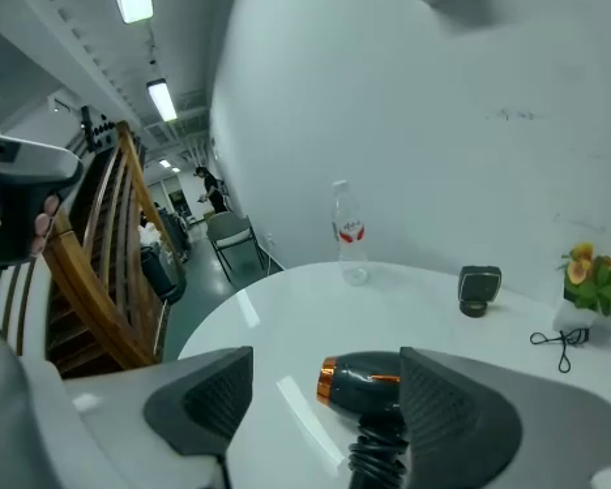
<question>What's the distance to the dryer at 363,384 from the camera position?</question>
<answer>Roughly 161mm from the viewpoint.</answer>
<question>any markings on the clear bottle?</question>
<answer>Yes, it has red markings on its label area.</answer>
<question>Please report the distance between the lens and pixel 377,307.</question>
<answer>369mm.</answer>
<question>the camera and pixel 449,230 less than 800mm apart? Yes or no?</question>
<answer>Yes.</answer>
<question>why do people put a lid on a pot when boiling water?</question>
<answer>The lid traps heat and steam, so the water boils faster.</answer>
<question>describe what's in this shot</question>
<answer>A gripper is reaching over a white round table with a dark hair dryer, a clear bottle, a small dark object, a black cord and a potted flower, with a long room with a chair and a person in the background.</answer>
